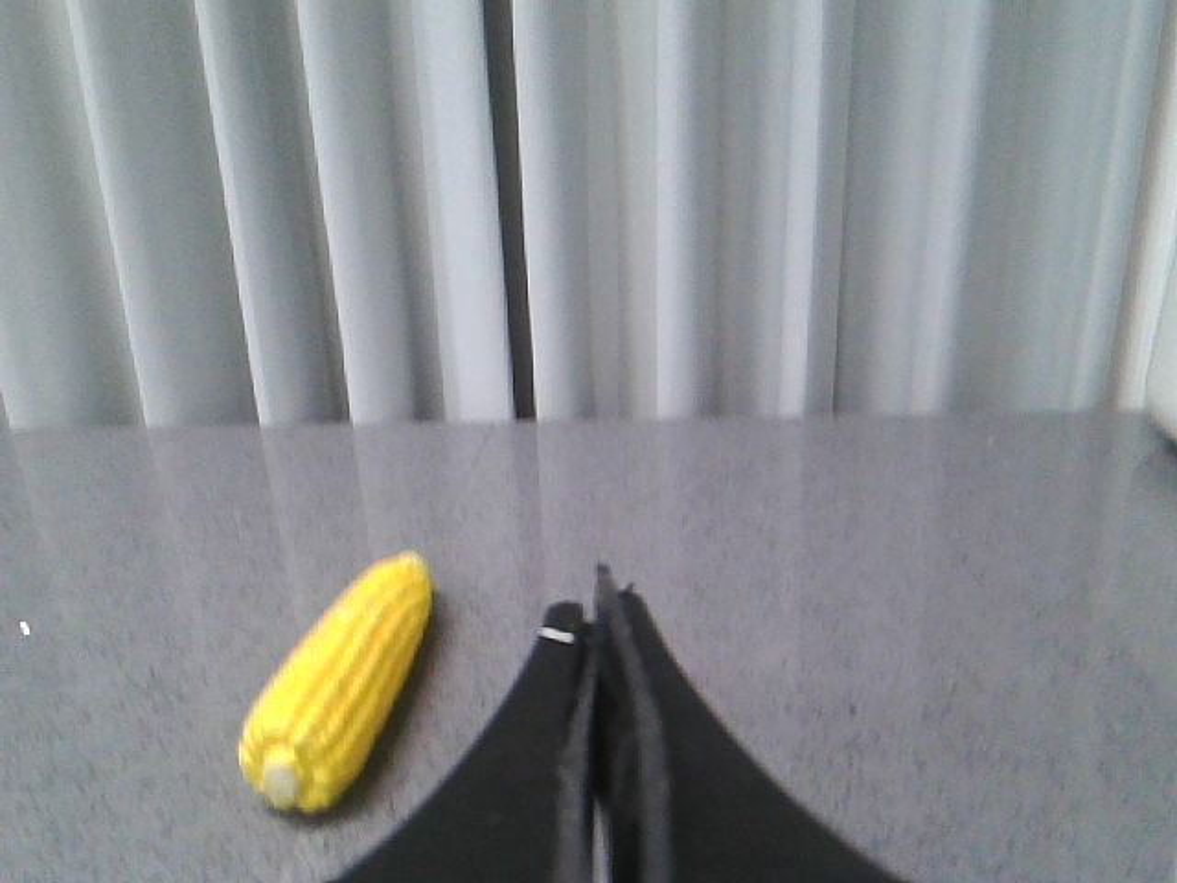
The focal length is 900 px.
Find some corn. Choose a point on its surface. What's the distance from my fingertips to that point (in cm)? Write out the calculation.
Where the fingertips would meet: at (606, 668), depth ≈ 11.7 cm
Corn: at (317, 718), depth ≈ 36.4 cm
Ahead = object depth - fingertip depth = 36.4 - 11.7 = 24.7 cm
Right of the fingertips ≈ -10.9 cm
Down from the fingertips ≈ 8.7 cm
Straight-line distance = sqrt(ahead^2 + right^2 + down^2) = sqrt(24.7^2 + (-10.9)^2 + 8.7^2) = 28.4 cm
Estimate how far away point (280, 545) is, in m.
0.609
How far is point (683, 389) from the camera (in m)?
0.833
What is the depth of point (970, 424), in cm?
78.6
